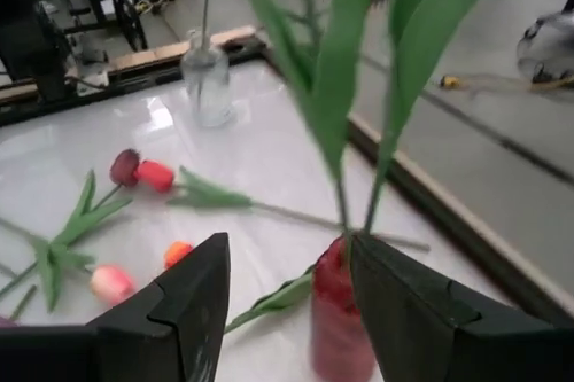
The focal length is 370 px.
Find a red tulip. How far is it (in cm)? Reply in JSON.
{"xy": [126, 162], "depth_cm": 44.0}
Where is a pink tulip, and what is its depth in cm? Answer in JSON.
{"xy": [110, 283], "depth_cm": 32.3}
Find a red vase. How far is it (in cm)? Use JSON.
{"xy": [343, 357], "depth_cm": 24.0}
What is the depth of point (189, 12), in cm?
357.7
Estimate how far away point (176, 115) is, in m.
0.589
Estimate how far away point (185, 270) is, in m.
0.078
